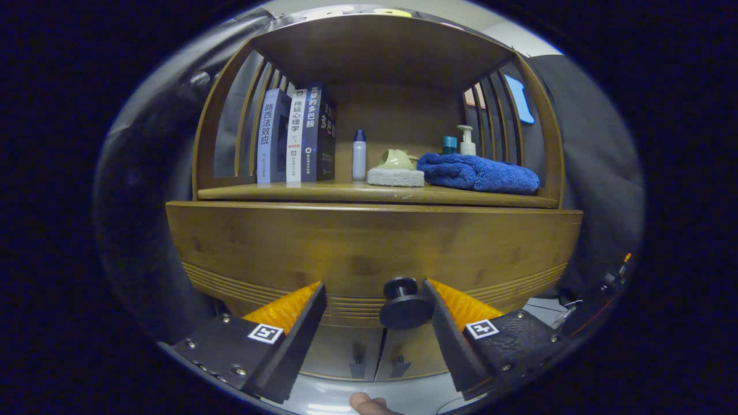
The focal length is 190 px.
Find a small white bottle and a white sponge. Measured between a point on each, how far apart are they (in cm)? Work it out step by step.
Small white bottle: at (360, 140), depth ≈ 40.8 cm
White sponge: at (380, 176), depth ≈ 22.2 cm
Gap across the image ≈ 15.2 cm
Depth gap = 40.8 − 22.2 = 18.6 cm
Straight-line distance = √(gap across the image² + depth gap²) = √(15.2² + 18.6²) = 24.0 cm
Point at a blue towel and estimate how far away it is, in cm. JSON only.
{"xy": [454, 170], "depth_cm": 23.4}
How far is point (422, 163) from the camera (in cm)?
33.6
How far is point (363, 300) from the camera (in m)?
0.159
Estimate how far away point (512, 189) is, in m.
0.210
